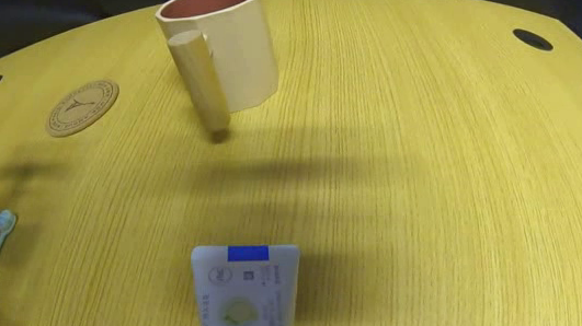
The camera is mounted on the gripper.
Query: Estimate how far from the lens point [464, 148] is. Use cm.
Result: 24.0 cm.
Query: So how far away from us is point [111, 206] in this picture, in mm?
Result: 234 mm.
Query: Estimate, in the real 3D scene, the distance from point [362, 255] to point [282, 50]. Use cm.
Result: 25.2 cm.
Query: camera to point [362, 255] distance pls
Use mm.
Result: 191 mm.
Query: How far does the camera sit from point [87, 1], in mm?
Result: 480 mm.
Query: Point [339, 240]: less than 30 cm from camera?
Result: Yep.
